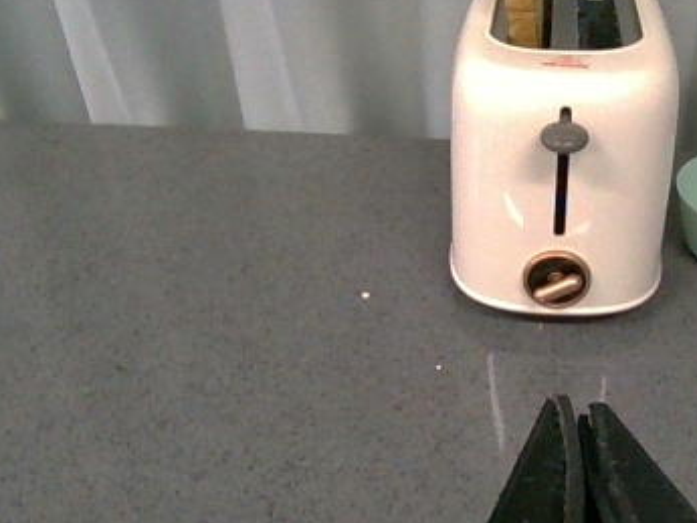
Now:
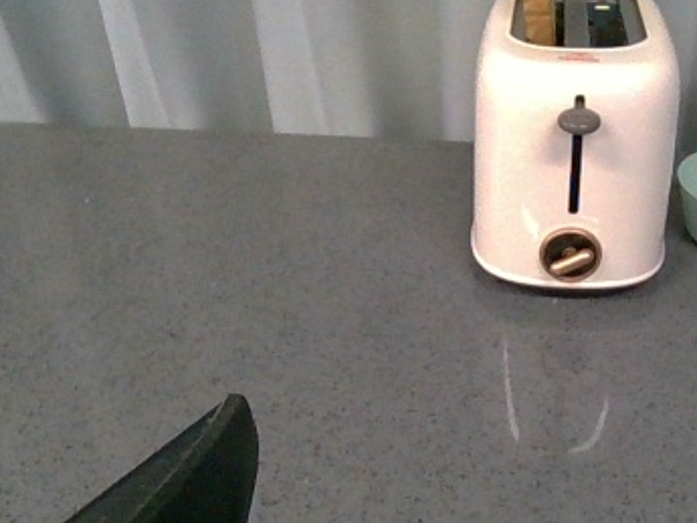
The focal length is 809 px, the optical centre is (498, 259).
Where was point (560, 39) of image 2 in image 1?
[547, 36]
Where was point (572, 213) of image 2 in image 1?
[558, 235]
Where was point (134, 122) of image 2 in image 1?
[94, 117]
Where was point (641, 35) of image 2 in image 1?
[636, 33]
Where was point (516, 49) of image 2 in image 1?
[496, 52]
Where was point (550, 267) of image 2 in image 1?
[534, 293]
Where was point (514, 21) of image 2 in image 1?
[495, 18]
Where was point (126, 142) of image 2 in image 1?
[84, 141]
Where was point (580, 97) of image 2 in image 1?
[566, 110]
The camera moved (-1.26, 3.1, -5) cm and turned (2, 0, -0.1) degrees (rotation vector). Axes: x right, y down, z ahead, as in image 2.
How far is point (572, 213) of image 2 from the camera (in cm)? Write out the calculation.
Same point in image 1: (558, 235)
Lens distortion: small
With the camera's turn undone = (558, 235) rotated by (-2, 0, 0.1) degrees = (558, 263)
Disparity in y = 263 - 213 = 50 px
Pixels from centre = 263 - 259 = 4 px
Depth = (focal length * move down - pixels from centre * move ahead) / disparity = (809 * 3.1 - 4 * (-5)) / 50 = (2507.9 - (-20)) / 50 = 2527.9 / 50 = 50.6 cm
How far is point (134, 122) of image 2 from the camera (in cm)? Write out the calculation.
Same point in image 1: (94, 117)
Lens distortion: small
With the camera's turn undone = (94, 117) rotated by (-2, 0, 0.1) degrees = (96, 145)
Disparity in x = 96 - 134 = -38 px
Pixels from centre = 96 - 498 = -402 px
Depth = (focal length * move right - pixels from centre * move ahead) / disparity = (809 * (-1.26) - (-402) * (-5)) / (-38) = (-1019.34 - 2010) / (-38) = -3029.34 / (-38) = 79.7 cm
